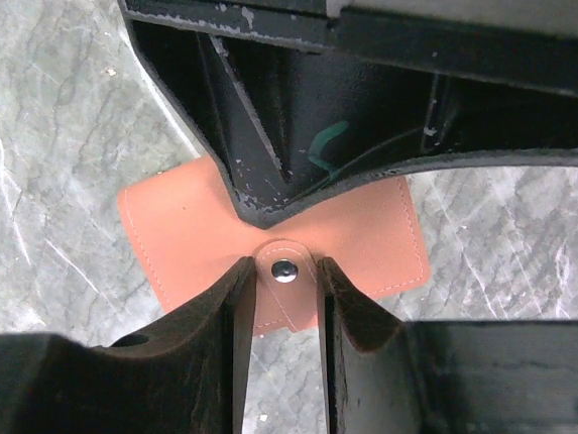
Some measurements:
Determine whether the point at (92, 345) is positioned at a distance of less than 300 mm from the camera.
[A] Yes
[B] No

A

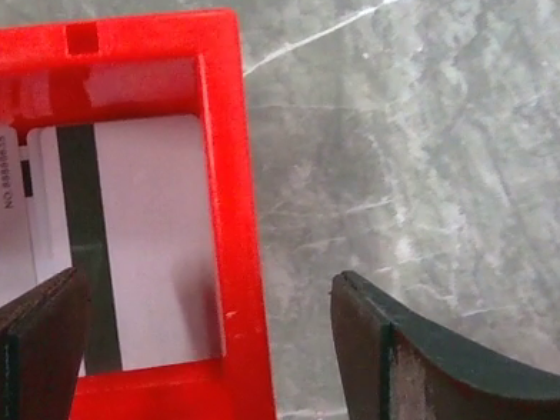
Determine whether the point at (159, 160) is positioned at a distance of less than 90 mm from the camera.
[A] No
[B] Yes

A

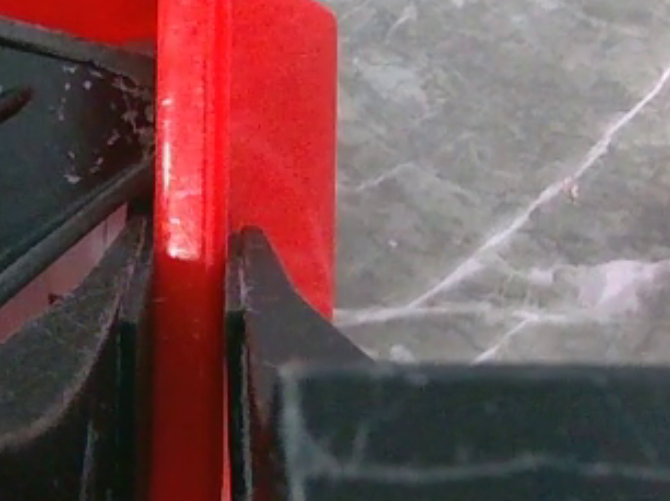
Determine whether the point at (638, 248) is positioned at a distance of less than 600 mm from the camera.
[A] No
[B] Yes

B

